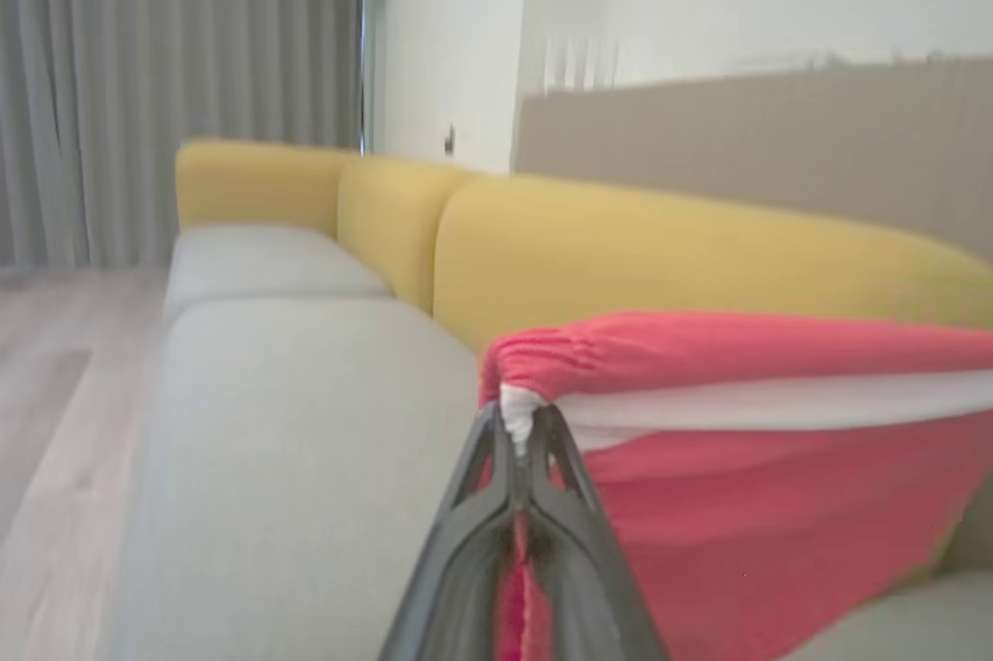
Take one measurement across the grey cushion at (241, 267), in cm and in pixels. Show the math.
Actual size ≈ 57.3 cm
Edge pixels: (171, 277), (348, 253)
Size in the image = √((348 − 171)² + (277 − 253)²) = 179 px
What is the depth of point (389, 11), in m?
2.684
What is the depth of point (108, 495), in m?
1.149
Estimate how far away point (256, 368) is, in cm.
89.9
